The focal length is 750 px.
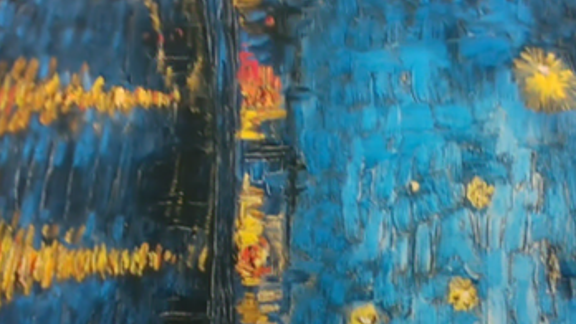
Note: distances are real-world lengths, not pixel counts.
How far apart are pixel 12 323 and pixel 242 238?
0.573 feet

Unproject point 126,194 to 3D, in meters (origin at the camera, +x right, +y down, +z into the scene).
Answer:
(-0.124, 0.025, 0.580)

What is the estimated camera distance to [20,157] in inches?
23.70

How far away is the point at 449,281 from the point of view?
1.735 feet

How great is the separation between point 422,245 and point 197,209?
0.563 feet

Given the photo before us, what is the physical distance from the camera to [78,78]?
0.633 metres

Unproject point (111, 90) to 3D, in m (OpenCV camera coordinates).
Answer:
(-0.145, -0.059, 0.625)

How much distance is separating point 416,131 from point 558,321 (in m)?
0.178

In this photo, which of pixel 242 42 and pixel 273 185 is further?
pixel 242 42

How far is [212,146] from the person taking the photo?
0.594m

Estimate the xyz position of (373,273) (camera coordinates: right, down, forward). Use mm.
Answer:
(62, 81, 536)

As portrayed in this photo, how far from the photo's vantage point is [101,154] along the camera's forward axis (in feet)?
1.961

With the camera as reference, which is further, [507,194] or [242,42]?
[242,42]

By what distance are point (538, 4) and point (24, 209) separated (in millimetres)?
450

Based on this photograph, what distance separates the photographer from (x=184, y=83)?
623 mm

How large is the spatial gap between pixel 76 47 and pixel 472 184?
349 millimetres

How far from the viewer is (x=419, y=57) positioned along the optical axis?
2.028ft

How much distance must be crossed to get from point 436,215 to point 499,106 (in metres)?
0.108

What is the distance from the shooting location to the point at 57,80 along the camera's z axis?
63.4 centimetres

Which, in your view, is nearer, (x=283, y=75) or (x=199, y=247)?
(x=199, y=247)

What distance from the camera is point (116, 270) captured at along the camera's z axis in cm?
55.1
